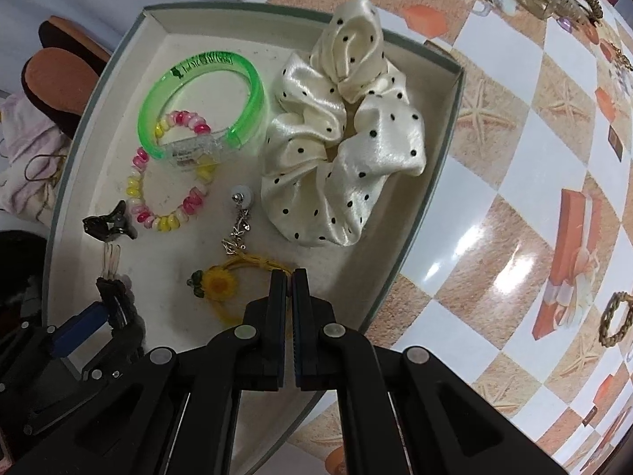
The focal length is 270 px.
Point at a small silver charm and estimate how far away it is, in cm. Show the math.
Location: (242, 196)
Edges: (231, 254), (245, 186)
Size in the image = √((245 - 231)² + (254 - 186)²) = 69 px
Actual size ≈ 3.7 cm
Depth = focal length · actual size / size in the image = 270 · 3.7 / 69 = 14.5 cm
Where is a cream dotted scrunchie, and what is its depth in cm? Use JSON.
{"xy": [318, 200], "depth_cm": 10.9}
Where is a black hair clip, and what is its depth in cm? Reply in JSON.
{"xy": [98, 226], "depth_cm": 13.8}
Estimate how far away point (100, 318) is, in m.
0.145
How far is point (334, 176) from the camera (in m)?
0.097
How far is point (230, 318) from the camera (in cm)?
13.7
